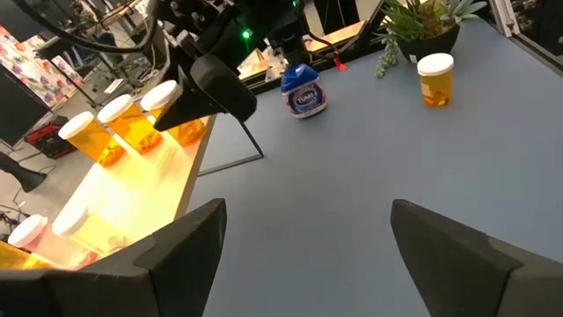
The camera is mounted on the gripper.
Would a rule saying the gripper must be to the left of the white cap at pixel column 436, row 64, in the camera's view, be satisfied?
[1] no
[2] yes
Answer:
2
If I'm looking into the lens and want the blue bottle at pixel column 303, row 93 moved next to the white cap at pixel column 436, row 64, do I move it to my right or left?
[1] right
[2] left
Answer:
2
